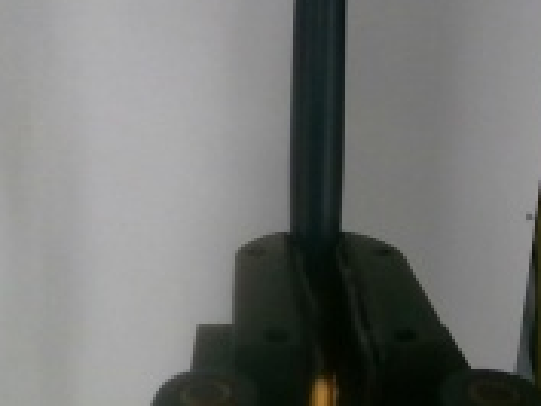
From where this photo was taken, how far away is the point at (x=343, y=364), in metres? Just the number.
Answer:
0.091
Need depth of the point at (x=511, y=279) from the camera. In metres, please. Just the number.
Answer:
0.199
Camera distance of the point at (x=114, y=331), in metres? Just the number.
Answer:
0.176
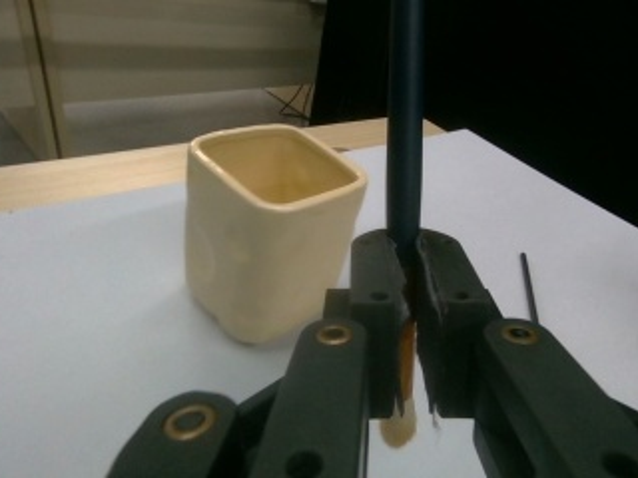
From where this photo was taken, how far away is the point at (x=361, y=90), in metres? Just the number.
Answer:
1.502
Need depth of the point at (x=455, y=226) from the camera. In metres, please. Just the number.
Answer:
0.443
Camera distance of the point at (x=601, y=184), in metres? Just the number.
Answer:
1.016
